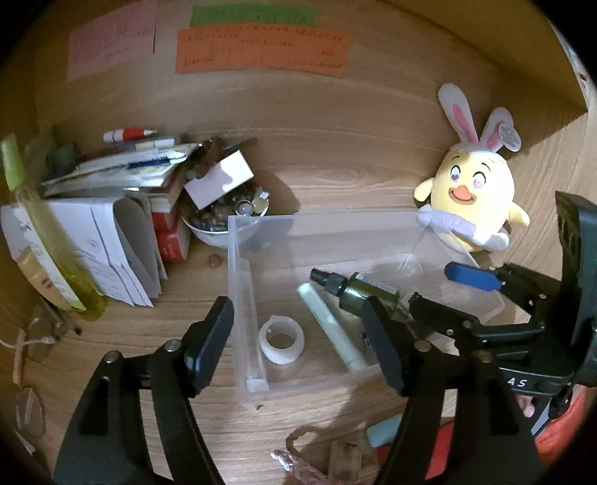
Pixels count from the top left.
How far does the camera sit from the surface at <488, 304>?
[A] 18 cm [B] 31 cm
A
Would you say the surface at <302, 75> lies more than 32 cm from where the camera is?
[A] Yes [B] No
B
How far does the surface at <448, 288> lie from the point of view of this shot?
[A] 59 cm [B] 16 cm [C] 38 cm [D] 25 cm
D
Which is more close to camera, the surface at <402, 234> or the surface at <193, 283>?
[A] the surface at <402, 234> [B] the surface at <193, 283>
B
Compare the depth of the surface at <220, 280> and the surface at <326, 131>; which is closer to the camera?
[A] the surface at <326, 131> [B] the surface at <220, 280>
B
What is the true 3D distance from the surface at <402, 234> to the surface at <302, 75>?
[A] 25 cm [B] 39 cm
A
Measure the surface at <448, 288> to the surface at <326, 131>, straight line.
[A] 38 cm [B] 27 cm [C] 19 cm
B
